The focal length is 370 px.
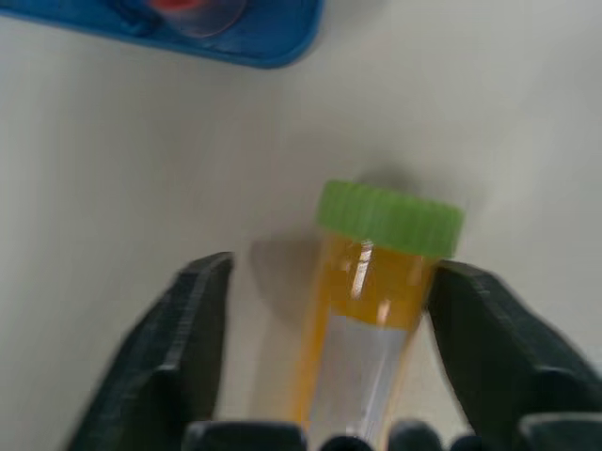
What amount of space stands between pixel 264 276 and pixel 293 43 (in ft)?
0.239

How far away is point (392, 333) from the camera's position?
0.288 feet

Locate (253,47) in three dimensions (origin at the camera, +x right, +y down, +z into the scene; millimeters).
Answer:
(-13, -55, 113)

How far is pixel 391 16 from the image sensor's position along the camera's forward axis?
0.364ft

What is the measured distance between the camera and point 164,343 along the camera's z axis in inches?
2.46

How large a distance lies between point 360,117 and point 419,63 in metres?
0.023

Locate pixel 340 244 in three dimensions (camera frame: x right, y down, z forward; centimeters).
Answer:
(1.1, 0.5, 9.0)

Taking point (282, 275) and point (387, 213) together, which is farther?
point (282, 275)

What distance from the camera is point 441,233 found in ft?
0.278

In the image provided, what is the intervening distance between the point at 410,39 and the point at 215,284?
0.091 metres

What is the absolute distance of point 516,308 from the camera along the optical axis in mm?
71

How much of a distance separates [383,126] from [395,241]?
46mm

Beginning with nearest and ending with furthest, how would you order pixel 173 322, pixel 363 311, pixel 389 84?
pixel 173 322 → pixel 363 311 → pixel 389 84

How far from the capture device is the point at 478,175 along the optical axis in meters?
0.109

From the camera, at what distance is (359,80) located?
0.373 ft

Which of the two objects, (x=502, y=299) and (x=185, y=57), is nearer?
(x=502, y=299)

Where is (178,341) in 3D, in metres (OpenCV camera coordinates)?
(-0.020, 0.020, 0.063)

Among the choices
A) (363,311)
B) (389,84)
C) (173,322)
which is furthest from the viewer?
(389,84)

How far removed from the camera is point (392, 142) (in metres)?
0.113

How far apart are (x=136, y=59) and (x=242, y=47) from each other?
1.49 inches

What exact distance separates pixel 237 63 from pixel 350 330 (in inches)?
3.47

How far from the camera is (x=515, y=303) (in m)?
0.072

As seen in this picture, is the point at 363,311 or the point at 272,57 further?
the point at 272,57
